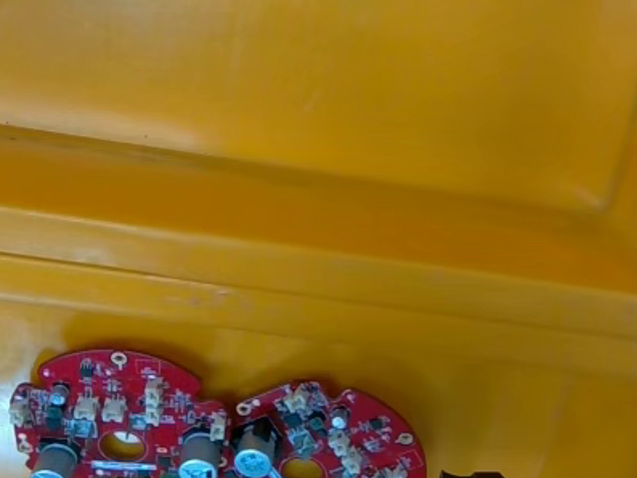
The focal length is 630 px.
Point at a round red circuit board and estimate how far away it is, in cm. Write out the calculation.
Pixel: (111, 411)
Endpoints: (15, 425), (223, 408)
Apparent size = √((223 − 15)² + (425 − 408)²) = 209 px
Real size ≈ 8.6 cm
Depth = focal length × real size / apparent size = 630 × 8.6 / 209 = 25.9 cm
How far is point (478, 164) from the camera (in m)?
0.240
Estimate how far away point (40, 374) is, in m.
0.248
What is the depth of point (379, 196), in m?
0.232
